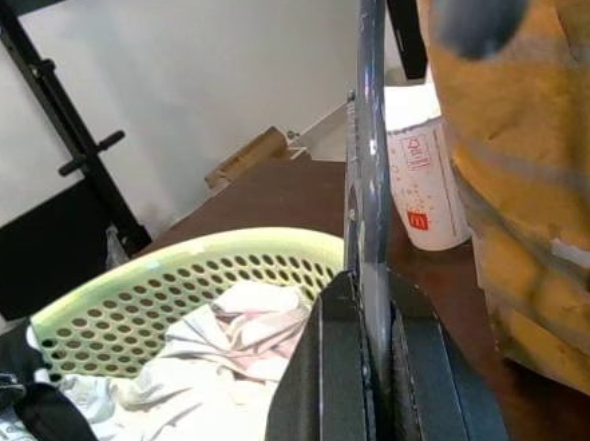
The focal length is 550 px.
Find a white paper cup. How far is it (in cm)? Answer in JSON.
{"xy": [427, 203], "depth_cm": 44.4}
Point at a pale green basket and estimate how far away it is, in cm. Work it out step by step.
Pixel: (103, 328)
Edges: (44, 356), (328, 235)
Apparent size = √((328 − 44)² + (356 − 235)²) = 309 px
Actual size ≈ 22.4 cm
Distance = focal length × actual size ÷ apparent size = 550 × 22.4 ÷ 309 = 39.9 cm
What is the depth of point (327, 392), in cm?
7.3
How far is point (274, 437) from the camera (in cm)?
7.0
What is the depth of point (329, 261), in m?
0.367
